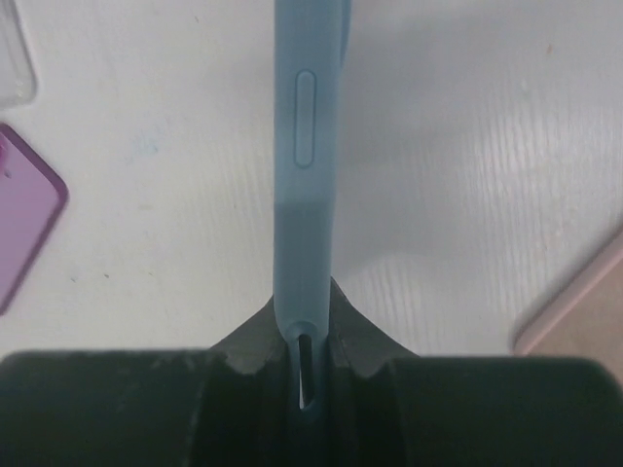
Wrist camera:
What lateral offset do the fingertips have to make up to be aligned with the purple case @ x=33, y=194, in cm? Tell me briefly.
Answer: The lateral offset of the purple case @ x=33, y=194 from the gripper fingertips is 18.7 centimeters left.
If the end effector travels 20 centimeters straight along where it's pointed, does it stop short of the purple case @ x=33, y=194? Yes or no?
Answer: No
